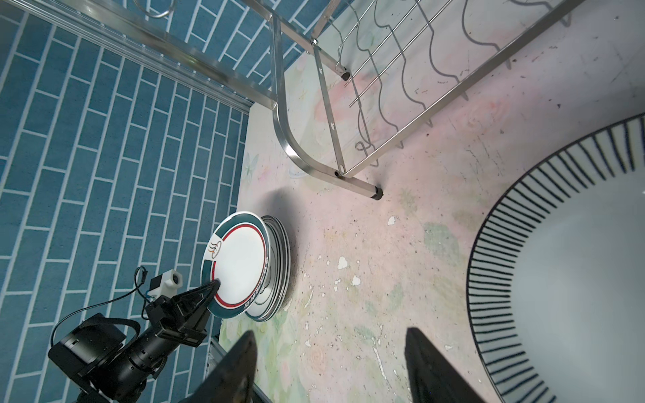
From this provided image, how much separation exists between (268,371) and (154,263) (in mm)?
426

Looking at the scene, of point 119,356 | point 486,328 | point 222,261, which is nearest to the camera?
point 486,328

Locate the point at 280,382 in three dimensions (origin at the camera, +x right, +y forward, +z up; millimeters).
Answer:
(-83, 410, -294)

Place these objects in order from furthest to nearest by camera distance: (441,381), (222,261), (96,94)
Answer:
1. (96,94)
2. (222,261)
3. (441,381)

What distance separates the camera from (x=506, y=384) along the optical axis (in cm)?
14.8

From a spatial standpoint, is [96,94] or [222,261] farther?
[96,94]

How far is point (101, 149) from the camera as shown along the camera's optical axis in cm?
56.7

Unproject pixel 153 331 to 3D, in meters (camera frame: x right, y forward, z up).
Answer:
(-0.259, 0.339, -0.173)

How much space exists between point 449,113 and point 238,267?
419 millimetres

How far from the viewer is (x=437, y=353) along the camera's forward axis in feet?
0.26

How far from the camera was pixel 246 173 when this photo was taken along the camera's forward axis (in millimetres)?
699

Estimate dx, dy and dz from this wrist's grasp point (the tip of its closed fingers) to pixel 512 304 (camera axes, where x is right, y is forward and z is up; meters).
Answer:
(0.136, 0.070, -0.014)

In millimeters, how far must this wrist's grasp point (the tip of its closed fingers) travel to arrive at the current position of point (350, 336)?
247

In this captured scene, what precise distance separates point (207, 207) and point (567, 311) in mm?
777

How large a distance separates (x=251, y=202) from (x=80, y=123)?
0.43 metres

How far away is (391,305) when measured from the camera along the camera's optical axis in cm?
27.3

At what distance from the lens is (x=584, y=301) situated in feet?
0.49

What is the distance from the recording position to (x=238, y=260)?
44.7 centimetres

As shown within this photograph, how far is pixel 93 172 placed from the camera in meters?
0.56

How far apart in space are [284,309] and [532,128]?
16.97 inches

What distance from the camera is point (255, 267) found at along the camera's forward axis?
0.43 metres

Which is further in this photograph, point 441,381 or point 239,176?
point 239,176

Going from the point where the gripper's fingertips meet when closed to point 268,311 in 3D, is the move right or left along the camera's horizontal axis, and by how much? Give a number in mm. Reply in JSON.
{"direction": "left", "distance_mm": 106}

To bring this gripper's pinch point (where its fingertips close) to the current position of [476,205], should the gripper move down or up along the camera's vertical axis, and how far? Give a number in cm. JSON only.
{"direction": "up", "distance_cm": 5.4}

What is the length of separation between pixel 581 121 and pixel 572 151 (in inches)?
2.80

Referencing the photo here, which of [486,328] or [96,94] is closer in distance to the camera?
[486,328]

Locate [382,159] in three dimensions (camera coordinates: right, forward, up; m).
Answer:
(0.080, 0.321, 0.064)
